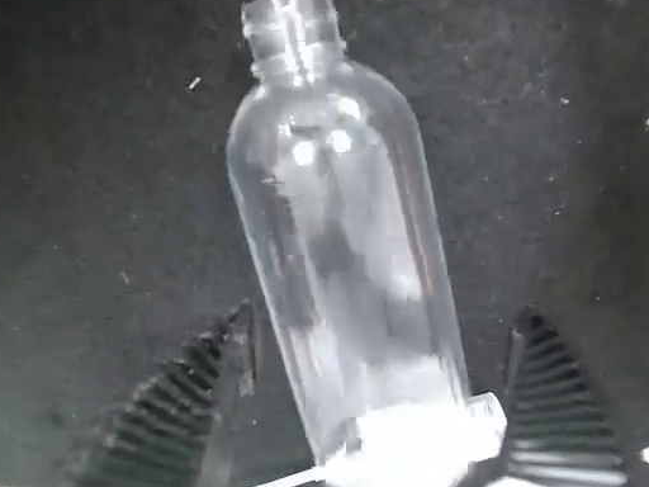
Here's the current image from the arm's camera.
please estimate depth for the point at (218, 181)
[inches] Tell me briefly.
Seen from the camera, the point at (218, 181) lies at a depth of 5.7in.
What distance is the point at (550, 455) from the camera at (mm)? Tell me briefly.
In camera coordinates, the point at (550, 455) has a depth of 86mm.
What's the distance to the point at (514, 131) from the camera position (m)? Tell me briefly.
The distance from the camera to the point at (514, 131) is 0.142m.
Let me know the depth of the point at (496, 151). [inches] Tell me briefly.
The point at (496, 151) appears at a camera distance of 5.7in.
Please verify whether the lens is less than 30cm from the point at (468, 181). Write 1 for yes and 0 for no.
1
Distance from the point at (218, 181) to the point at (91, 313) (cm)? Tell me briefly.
The distance separating the point at (91, 313) and the point at (218, 181) is roughly 5.2cm.
